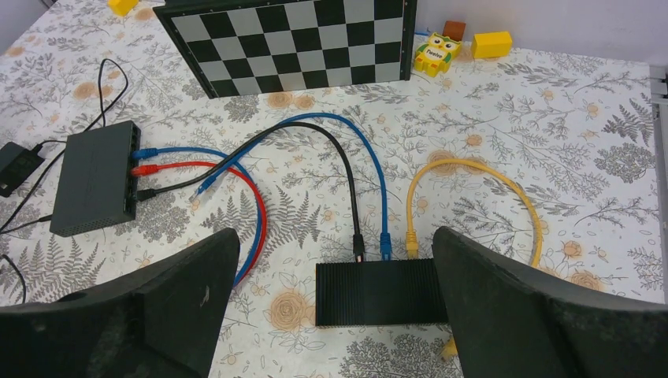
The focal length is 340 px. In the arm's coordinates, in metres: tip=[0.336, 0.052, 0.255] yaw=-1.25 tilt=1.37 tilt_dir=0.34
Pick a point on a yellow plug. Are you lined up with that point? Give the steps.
Yellow plug: at (411, 236)
Spot straight below the gripper: (363, 315)
Error right in the picture ~ 0.056 m
Error up in the picture ~ 0.085 m
Picture right, in the arm's axes = (cos(yaw), sin(yaw)) = (cos(-1.25), sin(-1.25)) = (0.315, -0.949)
Picture up, in the arm's axes = (-sin(yaw), cos(yaw)) = (0.949, 0.315)
Move = error right * picture right + error up * picture up = 0.056 * (0.315, -0.949) + 0.085 * (0.949, 0.315) = (0.098, -0.026) m
New position = tip + move = (0.336, 0.052) + (0.098, -0.026) = (0.434, 0.026) m
Length of the move = sqrt(0.098**2 + (-0.026)**2) = 0.101 m
Lined up (within 0.02 m)? 0.101 >= 0.02, so no
